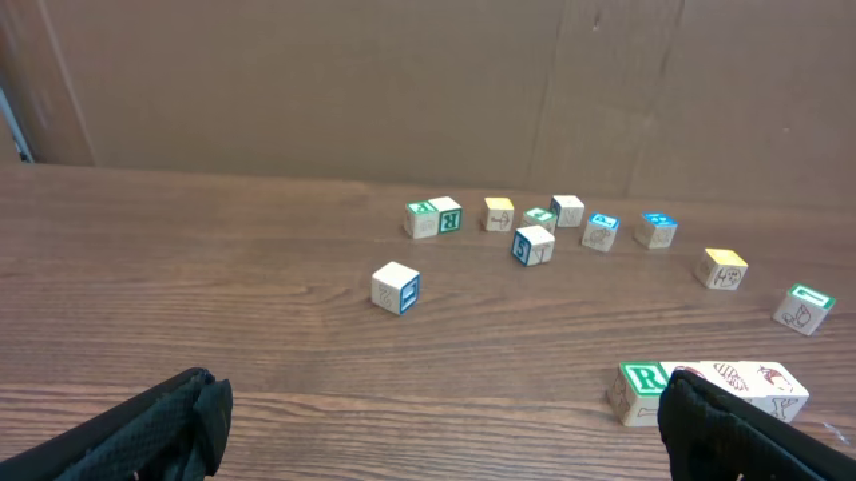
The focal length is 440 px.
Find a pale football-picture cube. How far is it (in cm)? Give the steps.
Pixel: (396, 281)
Opposite edges: (374, 276), (418, 298)
Apparent span = √((418 − 374)² + (298 − 276)²) = 49 px
Physical span ≈ 4.4 cm
Distance from the camera = focal length × physical span ÷ apparent span = 440 × 4.4 ÷ 49 = 39.5 cm
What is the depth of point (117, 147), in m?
0.616
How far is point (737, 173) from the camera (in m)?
0.615
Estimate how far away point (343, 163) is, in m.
0.621
